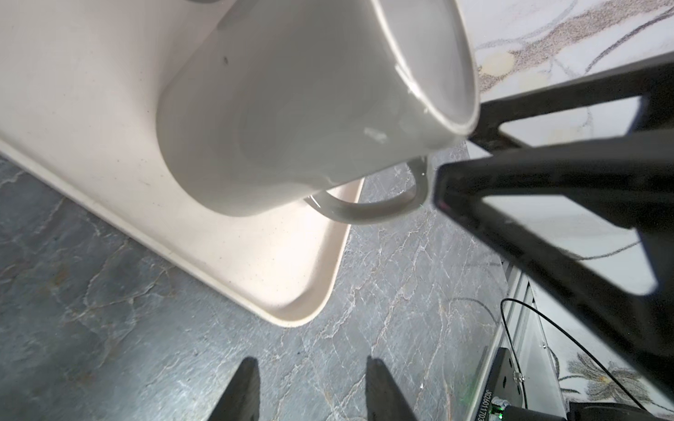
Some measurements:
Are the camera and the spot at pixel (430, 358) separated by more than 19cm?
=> yes
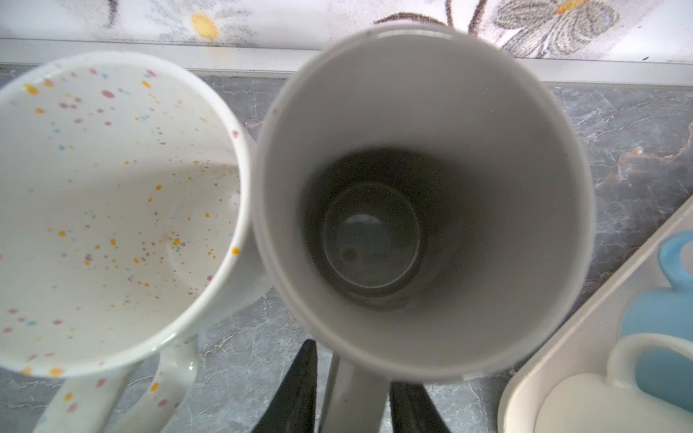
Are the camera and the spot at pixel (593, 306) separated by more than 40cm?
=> no
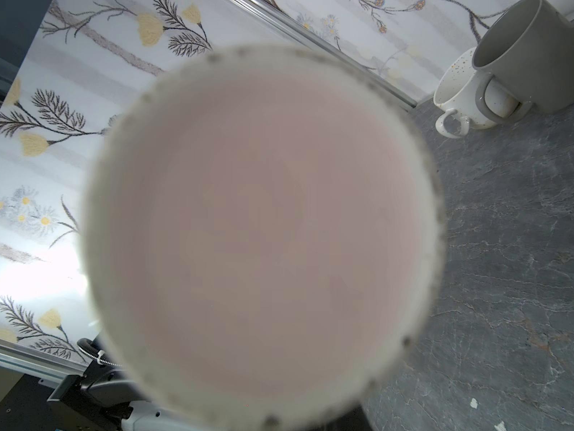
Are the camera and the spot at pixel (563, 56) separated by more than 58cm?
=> no
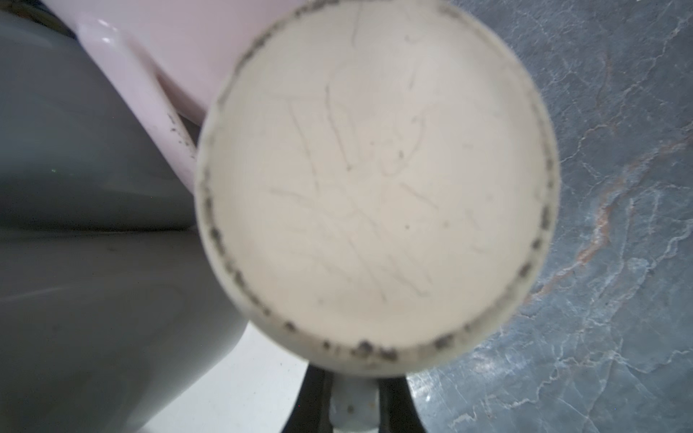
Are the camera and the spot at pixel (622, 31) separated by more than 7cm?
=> yes
